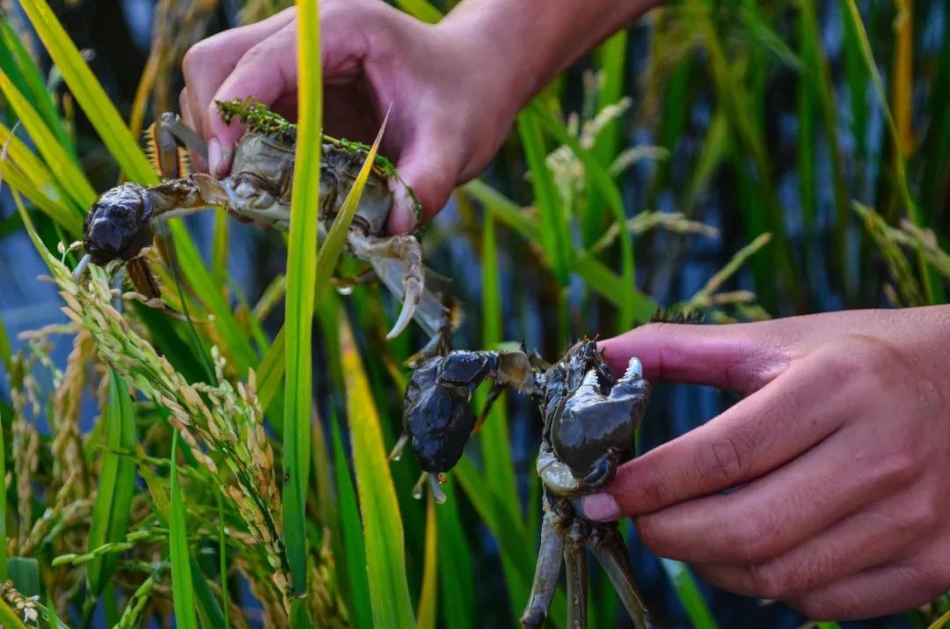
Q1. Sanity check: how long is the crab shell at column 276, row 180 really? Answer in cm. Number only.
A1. 6.1

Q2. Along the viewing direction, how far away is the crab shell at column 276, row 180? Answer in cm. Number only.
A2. 53.4

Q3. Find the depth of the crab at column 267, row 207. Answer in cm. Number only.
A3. 53.7

